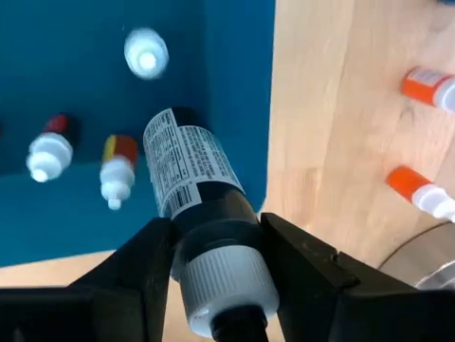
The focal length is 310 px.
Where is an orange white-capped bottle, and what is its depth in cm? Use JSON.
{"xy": [427, 196], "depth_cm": 19.6}
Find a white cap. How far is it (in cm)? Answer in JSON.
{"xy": [116, 169], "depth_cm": 14.6}
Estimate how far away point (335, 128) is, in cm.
20.2
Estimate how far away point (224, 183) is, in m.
0.105
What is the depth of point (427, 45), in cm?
17.9
